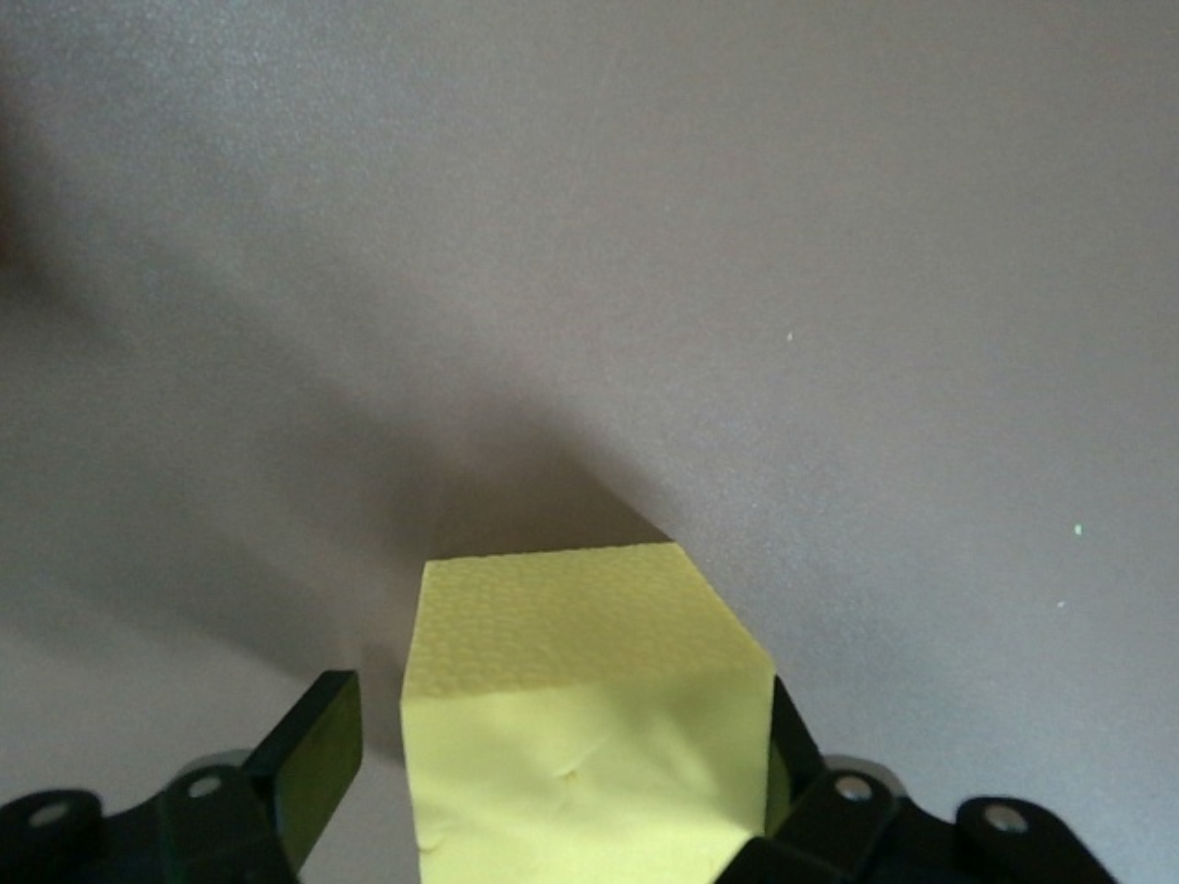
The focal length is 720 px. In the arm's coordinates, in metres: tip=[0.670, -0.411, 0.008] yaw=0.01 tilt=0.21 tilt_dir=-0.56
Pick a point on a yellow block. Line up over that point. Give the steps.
Yellow block: at (586, 695)
Going straight down, the gripper lands at: (550, 719)
Gap right in the image ≈ 0.001 m
Gap up in the image ≈ 0.033 m
Image right, in the arm's axes = (cos(yaw), sin(yaw)) = (cos(0.01), sin(0.01)) = (1.000, 0.010)
Image up, in the arm's axes = (-sin(yaw), cos(yaw)) = (-0.010, 1.000)
Move = gap right · image right + gap up · image up = 0.001 · (1.000, 0.010) + 0.033 · (-0.010, 1.000) = (0.001, 0.033) m
Goal = tip + move = (0.670, -0.411) + (0.001, 0.033) = (0.671, -0.378) m
Distance to move = √(0.001² + 0.033²) = 0.033 m
Lined up to begin with (within 0.02 m)? 0.033 ≥ 0.02, so no
